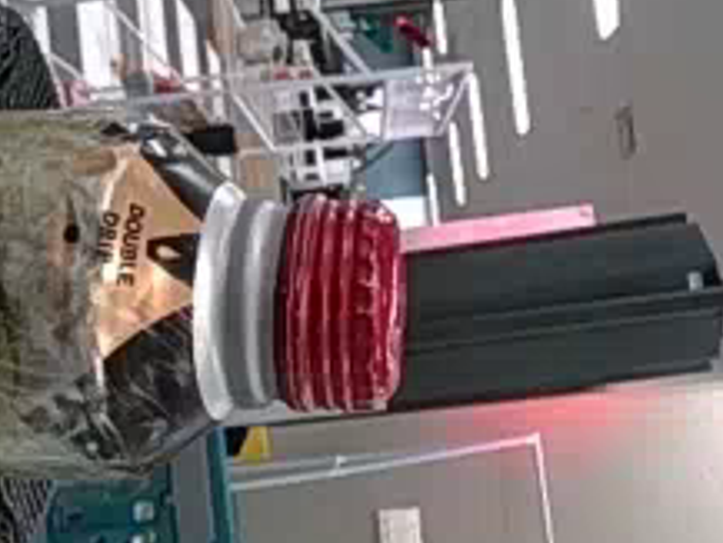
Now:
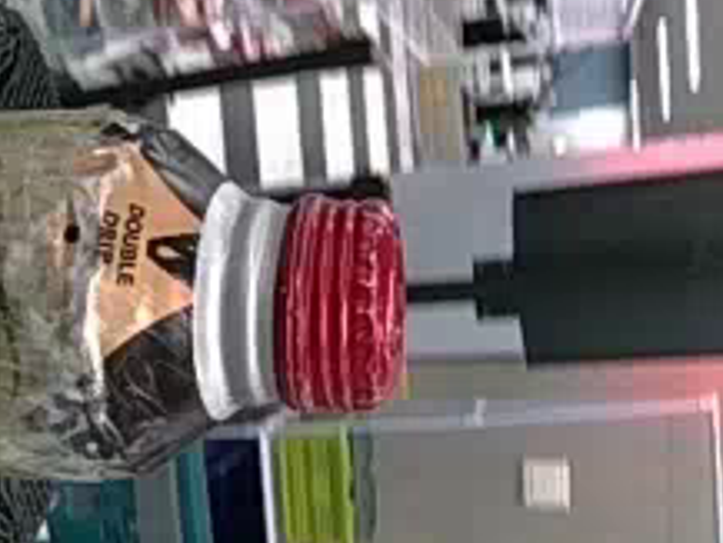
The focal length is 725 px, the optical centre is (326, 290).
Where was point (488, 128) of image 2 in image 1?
hidden
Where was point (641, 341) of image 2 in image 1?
[481, 380]
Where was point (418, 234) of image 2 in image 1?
hidden
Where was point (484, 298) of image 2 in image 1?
hidden
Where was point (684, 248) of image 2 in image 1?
[510, 299]
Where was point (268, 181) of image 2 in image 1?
hidden
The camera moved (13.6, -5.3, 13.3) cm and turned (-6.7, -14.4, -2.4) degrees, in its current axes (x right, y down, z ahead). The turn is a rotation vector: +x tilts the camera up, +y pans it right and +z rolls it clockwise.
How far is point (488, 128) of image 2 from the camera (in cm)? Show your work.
Match in image 1: hidden, so can't triangulate
Depth by eye ≈ 896.9 cm
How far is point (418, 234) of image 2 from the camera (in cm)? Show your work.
Match in image 1: hidden, so can't triangulate
Depth by eye ≈ 212.9 cm
